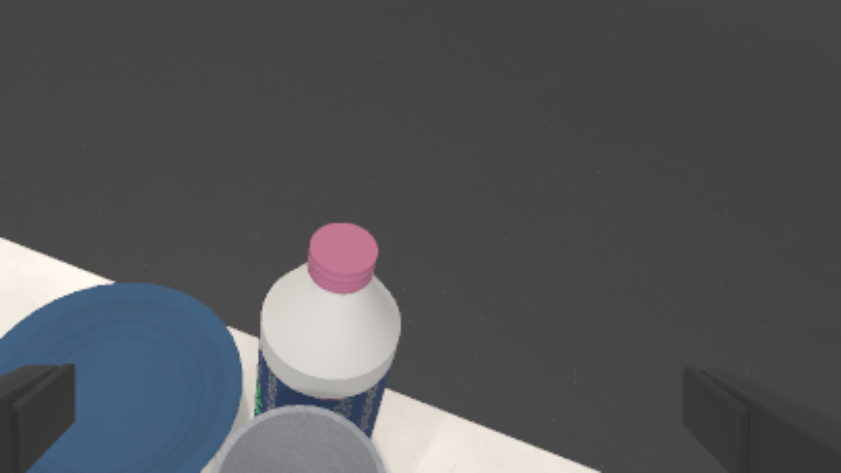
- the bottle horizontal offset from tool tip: 21 mm left.
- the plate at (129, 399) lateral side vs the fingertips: Left.
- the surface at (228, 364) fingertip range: 315 mm.
